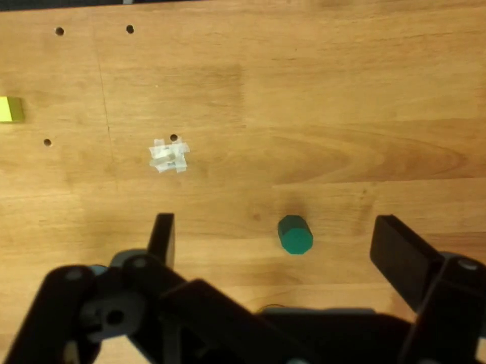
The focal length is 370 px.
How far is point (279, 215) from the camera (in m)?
0.49
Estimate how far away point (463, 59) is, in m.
0.42
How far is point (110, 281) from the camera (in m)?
0.11
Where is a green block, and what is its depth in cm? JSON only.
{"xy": [296, 234], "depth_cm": 45.9}
